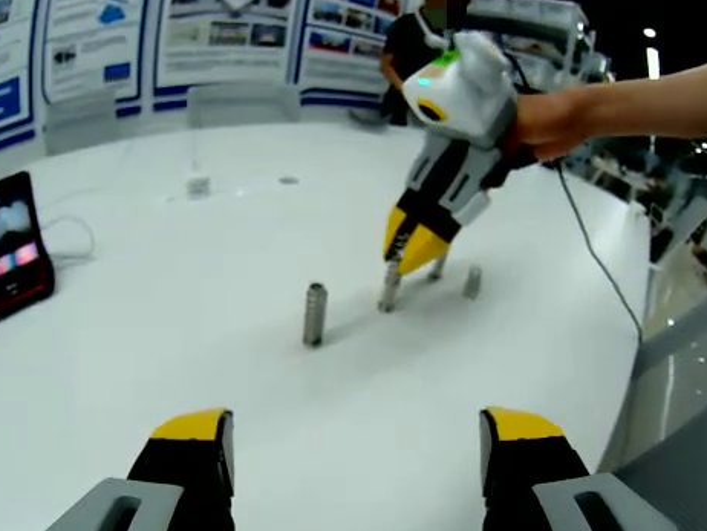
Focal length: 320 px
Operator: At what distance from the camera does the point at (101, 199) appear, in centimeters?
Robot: roughly 41.8 centimeters
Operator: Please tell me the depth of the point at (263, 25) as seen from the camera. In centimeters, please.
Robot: roughly 166.8 centimeters
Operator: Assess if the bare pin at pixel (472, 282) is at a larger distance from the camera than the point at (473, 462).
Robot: yes
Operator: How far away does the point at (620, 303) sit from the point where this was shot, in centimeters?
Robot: roughly 38.4 centimeters
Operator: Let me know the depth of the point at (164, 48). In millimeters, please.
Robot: roughly 1382 millimeters
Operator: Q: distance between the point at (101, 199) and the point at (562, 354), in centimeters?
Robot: roughly 68.8 centimeters
